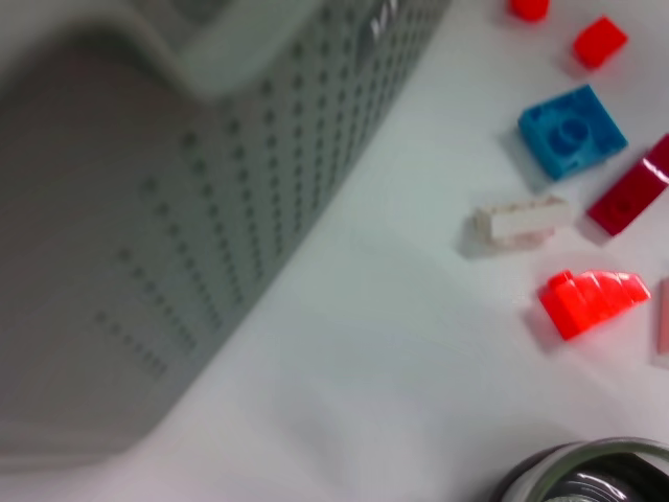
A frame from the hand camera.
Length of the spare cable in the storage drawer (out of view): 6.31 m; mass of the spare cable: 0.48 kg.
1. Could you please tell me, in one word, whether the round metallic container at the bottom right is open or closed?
Open
2. Is pixel [175, 368] located more distant from the camera compared to pixel [663, 189]? (yes/no)
No
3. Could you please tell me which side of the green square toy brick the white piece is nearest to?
The square toy brick is actually blue, and the white piece lies just below it in the photo.
4. What distance separates pixel [518, 95] from the camera? Tell me briefly.
About 11.0 inches from the camera.
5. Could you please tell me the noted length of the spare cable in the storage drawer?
6.31 m
6. whats closer to the camera the bin wall seen at [156, 209] or pixel [341, 169]
Tell me briefly.
The bin wall seen at [156, 209].
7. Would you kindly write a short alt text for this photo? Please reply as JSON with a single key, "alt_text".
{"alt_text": "Toy building bricks scattered on a pale surface beside a grey perforated container, with a round metallic rim in the lower corner."}
8. Please tell me the depth of pixel [372, 468] as seen from the camera. Tell me briefly.
Pixel [372, 468] sits about 8.8 inches away.
